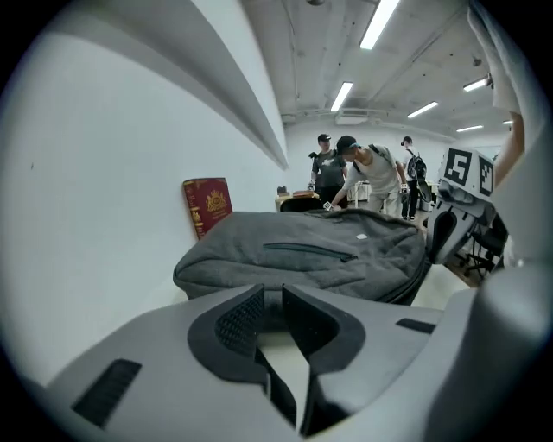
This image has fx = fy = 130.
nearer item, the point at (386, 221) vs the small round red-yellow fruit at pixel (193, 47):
Can't see any small round red-yellow fruit.
the point at (339, 131) distance to camera (centimeters):
362.2
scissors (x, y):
Scissors not visible.
farthest of the point at (247, 108) and the point at (291, 255):
point at (247, 108)
lens-to-backpack at pixel (320, 251) distance (centimeters):
19.5
